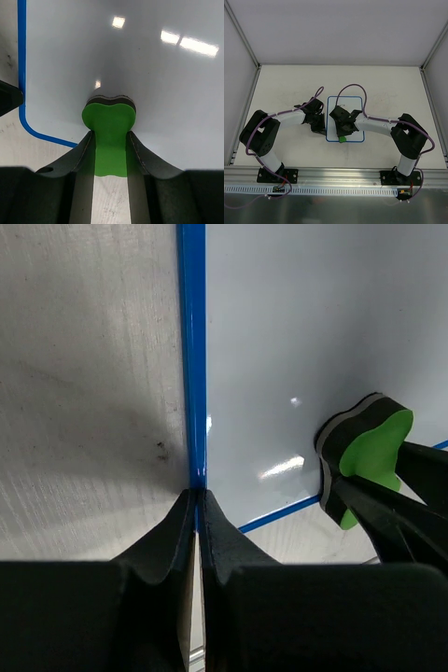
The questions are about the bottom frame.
Question: Find the depth of the eraser located at <372, 450>. Give it in inches.
Answer: 6.6 inches

Question: How far back from the lens is the spot at pixel <251, 548>? Give it in inches.
Answer: 3.5 inches

Question: Of the spot at pixel <408, 611> and the spot at pixel <377, 302>, which has the smaller depth?
Answer: the spot at pixel <408, 611>

